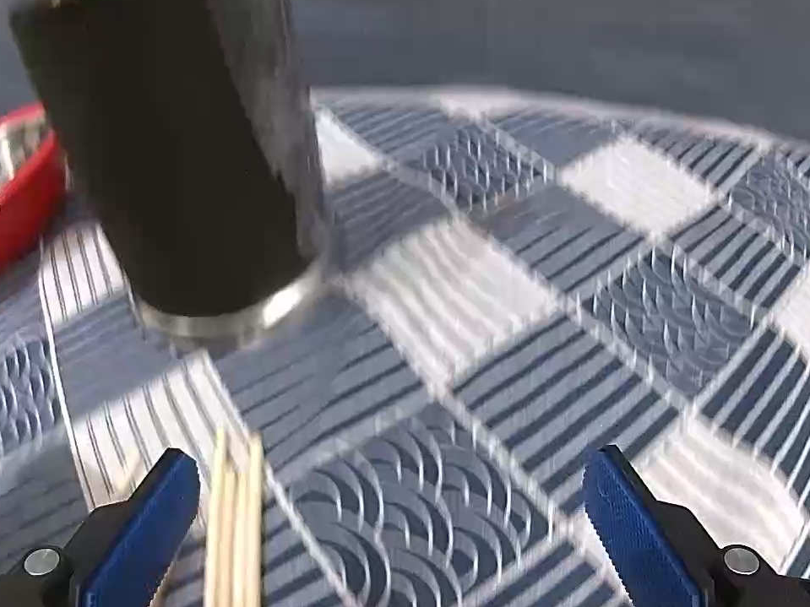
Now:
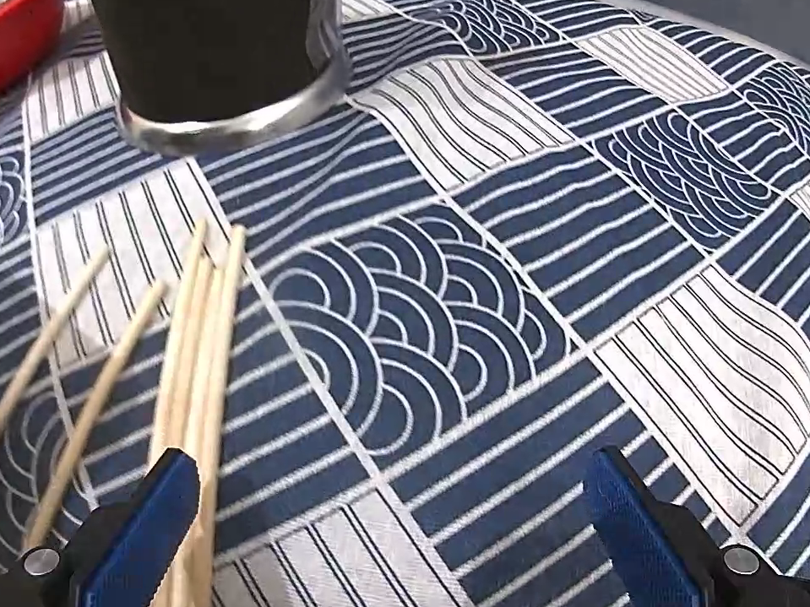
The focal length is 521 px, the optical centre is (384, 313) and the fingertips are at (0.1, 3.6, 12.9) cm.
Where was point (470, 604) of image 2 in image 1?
out of view
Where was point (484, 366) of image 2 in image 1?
[475, 555]
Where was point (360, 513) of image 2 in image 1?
out of view
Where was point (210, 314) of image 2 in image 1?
[240, 520]
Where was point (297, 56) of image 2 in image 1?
[291, 256]
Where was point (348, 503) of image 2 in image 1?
out of view
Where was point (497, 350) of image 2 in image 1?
[486, 540]
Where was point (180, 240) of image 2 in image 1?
[205, 447]
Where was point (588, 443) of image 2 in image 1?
out of view
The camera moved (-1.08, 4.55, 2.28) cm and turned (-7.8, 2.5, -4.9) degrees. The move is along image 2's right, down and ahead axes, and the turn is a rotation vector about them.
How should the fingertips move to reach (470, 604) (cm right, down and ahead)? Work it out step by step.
Match in image 1: out of view, so can't triangulate
Depth by eye: about 11.1 cm
Right of the camera: about 2.1 cm
Down from the camera: about 7.1 cm
Offset = (right, down, depth) - fingertips = (2.1, 7.1, 11.1) - (0.1, 3.6, 12.9) = (2.0, 3.5, -1.8) cm
Would the fingertips close on that exact spot? no
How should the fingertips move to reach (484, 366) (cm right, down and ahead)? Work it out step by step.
Match in image 1: (475, 555)
Lens distortion: too large to triangulate
Depth by eye: about 14.7 cm
Right of the camera = (x - centre x) * depth / focal length = (484 - 384) * 14.7 / 521 = 2.8 cm
Down from the camera = (y - centre y) * depth / focal length = (366 - 313) * 14.7 / 521 = 1.5 cm
Offset = (right, down, depth) - fingertips = (2.8, 1.5, 14.7) - (0.1, 3.6, 12.9) = (2.7, -2.1, 1.8) cm
Would the fingertips close on that exact spot? no
